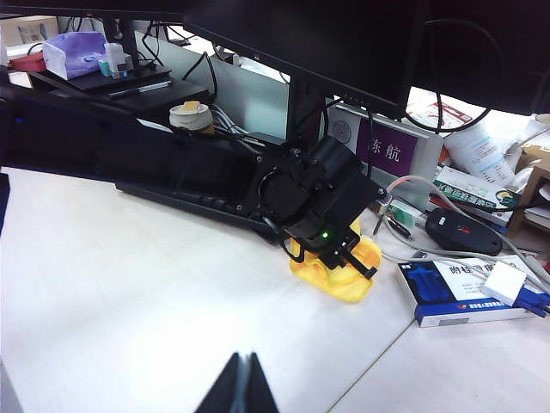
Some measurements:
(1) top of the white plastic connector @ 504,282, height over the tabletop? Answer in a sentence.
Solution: Measured up from the tabletop, the highest point of the white plastic connector @ 504,282 is at 3.8cm.
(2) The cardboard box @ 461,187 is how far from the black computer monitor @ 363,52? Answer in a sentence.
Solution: As the crow flies, the black computer monitor @ 363,52 to the cardboard box @ 461,187 is 32.6cm.
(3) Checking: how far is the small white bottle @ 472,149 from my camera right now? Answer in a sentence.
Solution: In this image, the depth of the small white bottle @ 472,149 is roughly 66.8cm.
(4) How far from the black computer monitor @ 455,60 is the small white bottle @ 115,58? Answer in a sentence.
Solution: The straight-line distance between the small white bottle @ 115,58 and the black computer monitor @ 455,60 is 73.8cm.
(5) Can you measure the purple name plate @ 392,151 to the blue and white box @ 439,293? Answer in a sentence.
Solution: The 3D distance between the purple name plate @ 392,151 and the blue and white box @ 439,293 comes to 24.6cm.
